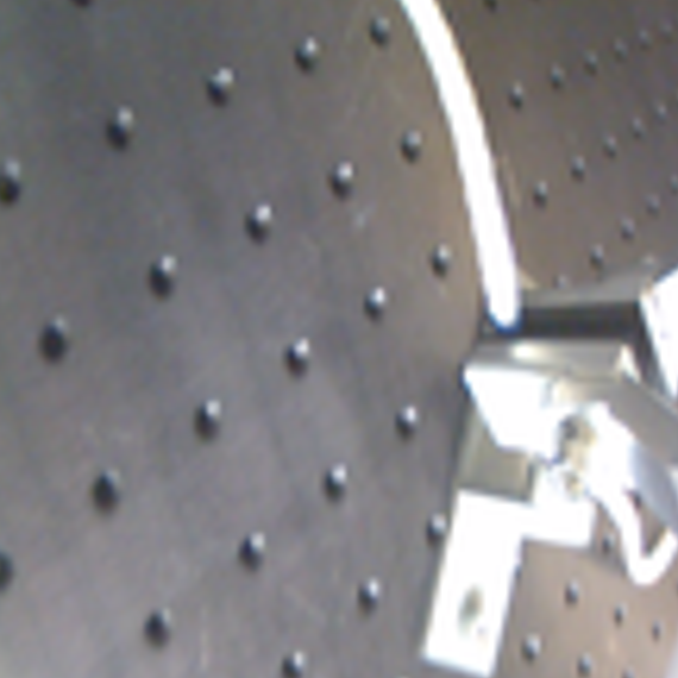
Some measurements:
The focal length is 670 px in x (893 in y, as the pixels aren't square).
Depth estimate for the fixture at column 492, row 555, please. 18.3cm, roughly.
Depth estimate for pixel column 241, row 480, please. 14.2cm, roughly.
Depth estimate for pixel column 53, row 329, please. 12.1cm, roughly.
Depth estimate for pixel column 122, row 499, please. 12.7cm, roughly.
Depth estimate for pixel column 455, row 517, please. 17.5cm, roughly.
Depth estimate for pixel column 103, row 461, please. 12.5cm, roughly.
